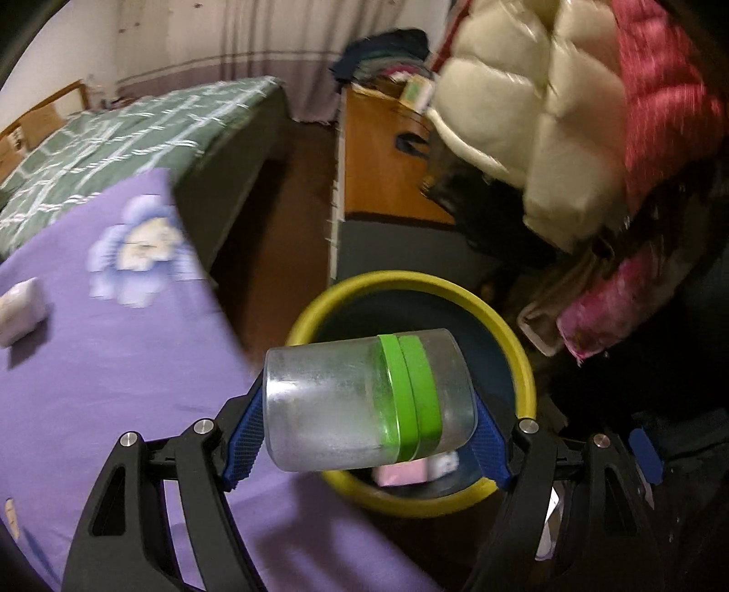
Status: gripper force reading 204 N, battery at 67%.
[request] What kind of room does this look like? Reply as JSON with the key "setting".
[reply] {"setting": "bedroom"}
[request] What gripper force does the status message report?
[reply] 204 N
[request] Looking at this photo, what's the depth of the spot at pixel (201, 217) in cm? Digits only.
[reply] 76.8
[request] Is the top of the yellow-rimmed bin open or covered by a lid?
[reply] Open, with no lid
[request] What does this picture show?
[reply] A gripper holds a clear container with green bands above a yellow-rimmed bin, beside a purple flowered cloth, with a bed and puffy jackets nearby.
